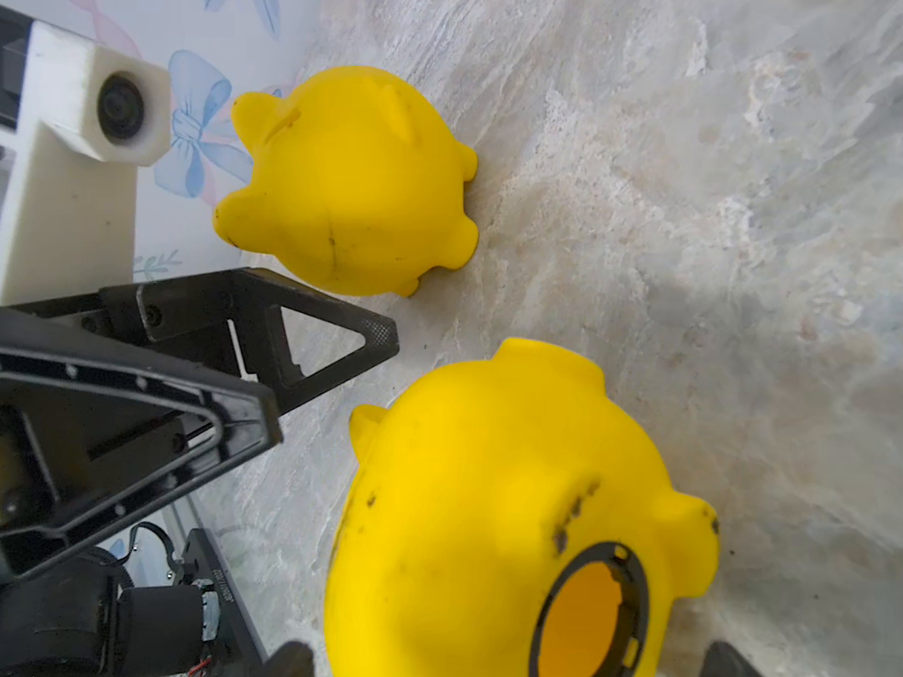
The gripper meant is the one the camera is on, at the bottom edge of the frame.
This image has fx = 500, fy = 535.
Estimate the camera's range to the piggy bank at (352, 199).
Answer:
The piggy bank at (352, 199) sits about 0.24 metres away.
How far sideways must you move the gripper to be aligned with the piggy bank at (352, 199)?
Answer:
Something like 0.08 metres to the left.
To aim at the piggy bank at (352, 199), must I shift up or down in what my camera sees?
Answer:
Up, toward the piggy bank at (352, 199).
